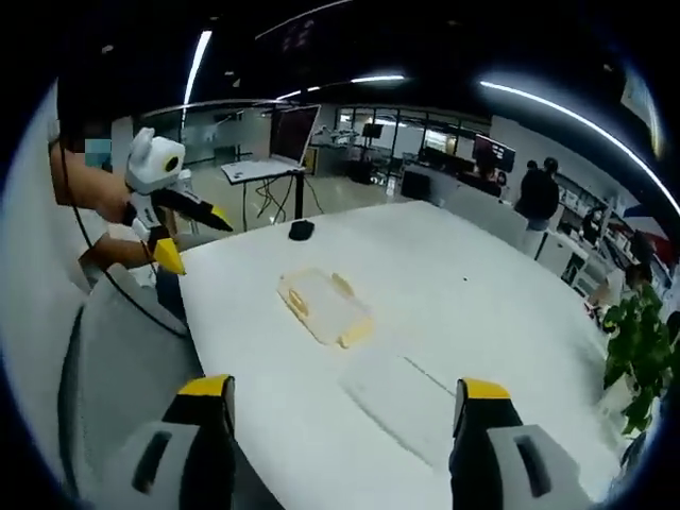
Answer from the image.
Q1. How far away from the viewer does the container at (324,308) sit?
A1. About 15.4 in from the camera.

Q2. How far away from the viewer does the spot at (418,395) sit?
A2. About 10.4 in from the camera.

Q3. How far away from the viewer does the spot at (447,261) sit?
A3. About 23.5 in from the camera.

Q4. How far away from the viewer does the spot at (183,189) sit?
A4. About 10.0 in from the camera.

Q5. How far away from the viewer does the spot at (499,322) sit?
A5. About 15.8 in from the camera.

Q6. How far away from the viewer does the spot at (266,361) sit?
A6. About 11.3 in from the camera.

